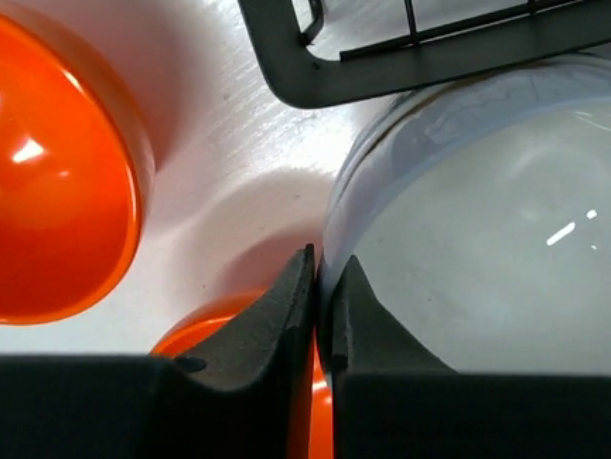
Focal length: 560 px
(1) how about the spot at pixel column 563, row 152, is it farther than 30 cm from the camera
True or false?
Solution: false
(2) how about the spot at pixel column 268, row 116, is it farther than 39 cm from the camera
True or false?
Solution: false
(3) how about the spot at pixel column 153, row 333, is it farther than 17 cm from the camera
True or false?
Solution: true
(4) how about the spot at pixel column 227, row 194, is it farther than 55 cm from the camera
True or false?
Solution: false
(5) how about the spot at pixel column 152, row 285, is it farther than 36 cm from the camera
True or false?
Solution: false
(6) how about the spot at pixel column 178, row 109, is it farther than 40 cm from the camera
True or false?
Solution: false
